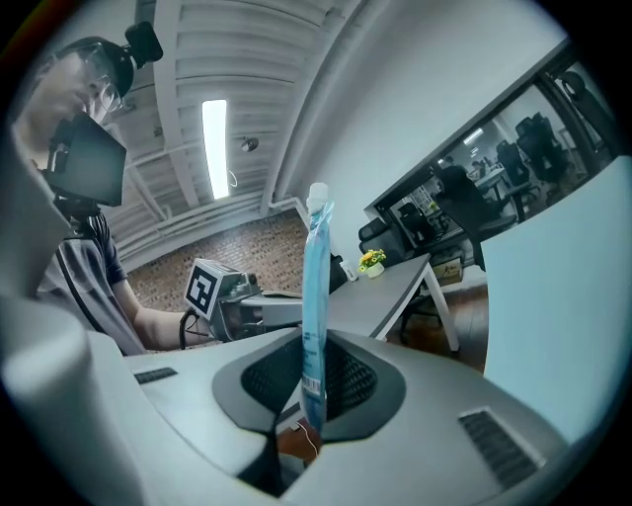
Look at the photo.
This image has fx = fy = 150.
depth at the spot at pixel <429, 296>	139 centimetres.
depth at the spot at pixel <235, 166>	193 centimetres.
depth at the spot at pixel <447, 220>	138 centimetres.
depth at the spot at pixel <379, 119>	119 centimetres.
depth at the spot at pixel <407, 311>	136 centimetres.
